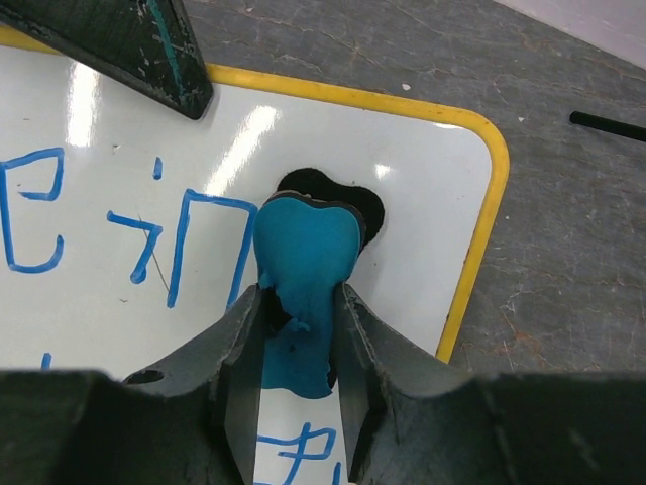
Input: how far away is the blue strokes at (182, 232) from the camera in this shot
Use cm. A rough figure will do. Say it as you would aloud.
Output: Sixteen centimetres
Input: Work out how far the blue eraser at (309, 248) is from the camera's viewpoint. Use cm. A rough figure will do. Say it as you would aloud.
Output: Fourteen centimetres
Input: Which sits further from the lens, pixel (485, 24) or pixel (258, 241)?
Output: Pixel (485, 24)
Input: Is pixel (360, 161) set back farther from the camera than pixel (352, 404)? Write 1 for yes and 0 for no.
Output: 1
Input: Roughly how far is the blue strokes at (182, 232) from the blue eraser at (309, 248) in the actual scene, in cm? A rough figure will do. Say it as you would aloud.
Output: Five centimetres
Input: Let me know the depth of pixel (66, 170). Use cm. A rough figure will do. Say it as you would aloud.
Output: Fifteen centimetres
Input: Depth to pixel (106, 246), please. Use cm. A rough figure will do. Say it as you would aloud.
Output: Sixteen centimetres
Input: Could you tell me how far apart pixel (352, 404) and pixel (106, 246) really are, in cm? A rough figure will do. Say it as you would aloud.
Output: Twelve centimetres
